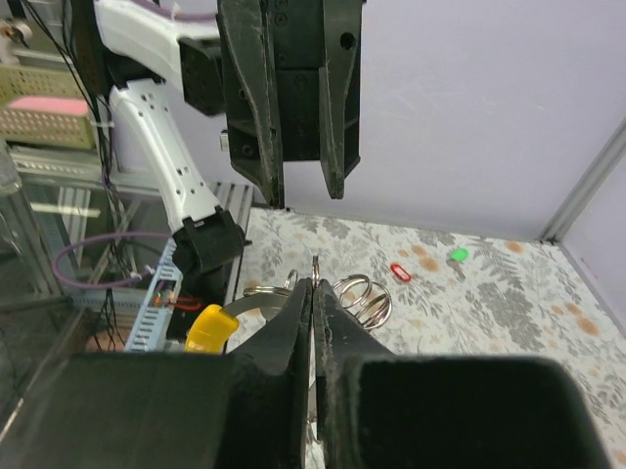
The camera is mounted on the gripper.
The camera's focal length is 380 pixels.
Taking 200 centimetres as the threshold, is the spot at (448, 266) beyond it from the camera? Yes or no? No.
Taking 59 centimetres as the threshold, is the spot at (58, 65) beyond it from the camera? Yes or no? Yes.
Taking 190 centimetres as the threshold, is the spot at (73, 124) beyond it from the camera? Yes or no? No.
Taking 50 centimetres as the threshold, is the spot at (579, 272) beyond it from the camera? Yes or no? Yes.
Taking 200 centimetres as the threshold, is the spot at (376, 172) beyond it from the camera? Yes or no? No.
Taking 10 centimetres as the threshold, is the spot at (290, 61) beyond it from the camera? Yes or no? Yes.
